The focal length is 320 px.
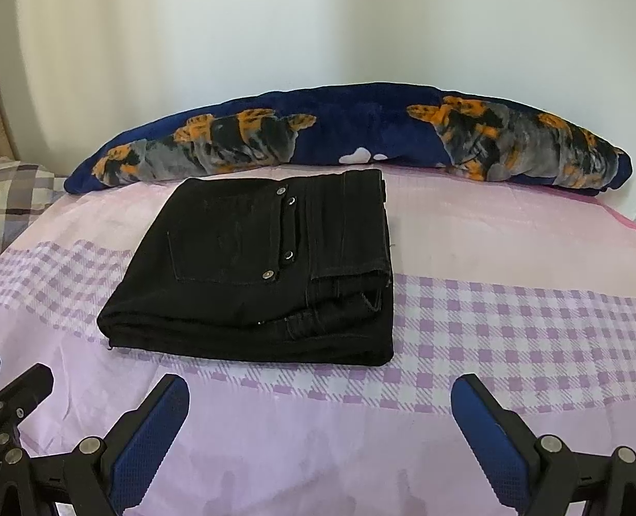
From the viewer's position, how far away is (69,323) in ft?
0.855

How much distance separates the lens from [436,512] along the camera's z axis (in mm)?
135

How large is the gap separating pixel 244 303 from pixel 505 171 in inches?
17.11

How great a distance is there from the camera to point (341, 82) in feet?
1.710

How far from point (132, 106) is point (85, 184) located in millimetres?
213

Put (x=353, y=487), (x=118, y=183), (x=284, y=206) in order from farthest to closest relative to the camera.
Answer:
(x=118, y=183) > (x=284, y=206) > (x=353, y=487)

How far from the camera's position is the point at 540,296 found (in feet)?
0.857

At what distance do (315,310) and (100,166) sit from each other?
560 mm

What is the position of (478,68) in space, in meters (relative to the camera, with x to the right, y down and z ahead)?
(0.285, -0.349, 0.449)

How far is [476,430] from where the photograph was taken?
0.261 ft

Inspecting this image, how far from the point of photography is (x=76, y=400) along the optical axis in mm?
195

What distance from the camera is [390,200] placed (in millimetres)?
402

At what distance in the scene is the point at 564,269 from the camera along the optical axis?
0.288 meters

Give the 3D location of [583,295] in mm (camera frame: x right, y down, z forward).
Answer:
(283, 33, 252)

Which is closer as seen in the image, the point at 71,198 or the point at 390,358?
the point at 390,358

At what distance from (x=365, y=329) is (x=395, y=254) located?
0.411 feet

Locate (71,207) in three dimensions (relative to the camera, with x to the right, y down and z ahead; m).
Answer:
(-0.475, -0.109, 0.478)

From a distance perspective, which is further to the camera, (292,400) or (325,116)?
(325,116)

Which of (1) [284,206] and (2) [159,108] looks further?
(2) [159,108]

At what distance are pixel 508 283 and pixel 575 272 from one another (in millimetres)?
108

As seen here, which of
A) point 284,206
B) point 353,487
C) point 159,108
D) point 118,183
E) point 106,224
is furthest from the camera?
point 159,108

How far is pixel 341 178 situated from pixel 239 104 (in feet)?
0.932

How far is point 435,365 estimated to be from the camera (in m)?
0.218
